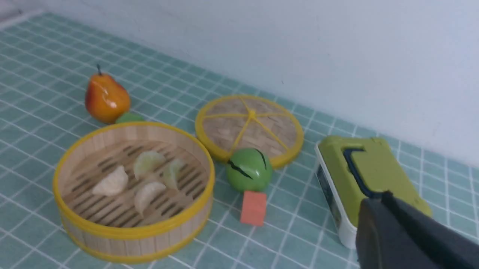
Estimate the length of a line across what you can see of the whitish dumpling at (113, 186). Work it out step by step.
True span ≈ 3.4 cm
Opposite edges: (105, 176), (119, 193)
Apparent span = √((119 - 105)² + (193 - 176)²) = 22 px
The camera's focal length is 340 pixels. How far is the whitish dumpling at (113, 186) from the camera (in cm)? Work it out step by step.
Distance = focal length · true span / apparent span = 340 · 3.4 / 22 = 52.5 cm
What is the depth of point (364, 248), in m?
0.10
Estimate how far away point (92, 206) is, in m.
0.48
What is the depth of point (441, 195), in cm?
63.0
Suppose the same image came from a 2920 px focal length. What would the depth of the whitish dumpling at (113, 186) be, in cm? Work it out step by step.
Distance = focal length · true span / apparent span = 2920 · 3.4 / 22 = 451.3 cm
